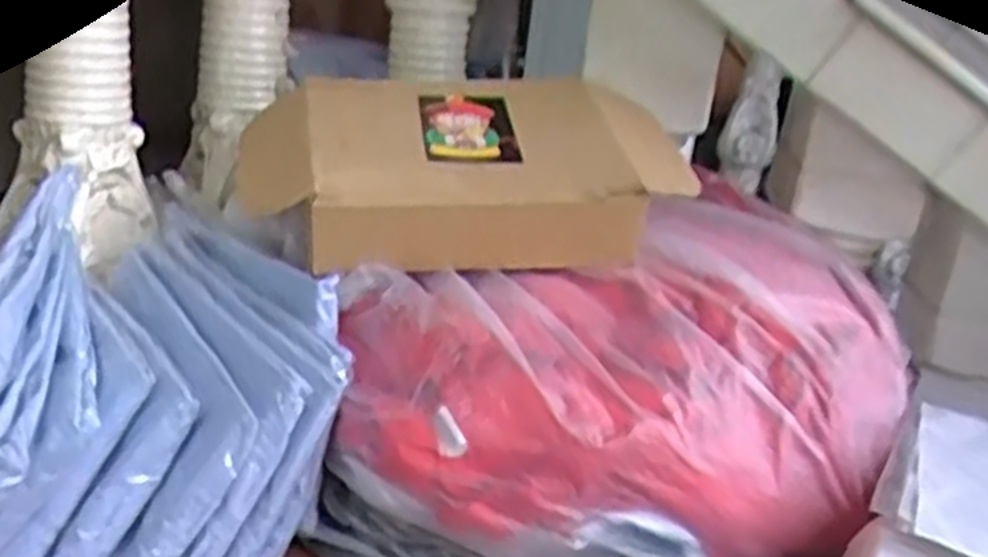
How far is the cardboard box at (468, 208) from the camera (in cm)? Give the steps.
Edges: (235, 174), (696, 176)
True size: about 40.2 cm
Apparent size = sqrt((696 - 235)^2 + (176 - 174)^2) = 461 px
Focal length: about 980 px
Depth = focal length * true size / apparent size = 980 * 40.2 / 461 = 85.5 cm
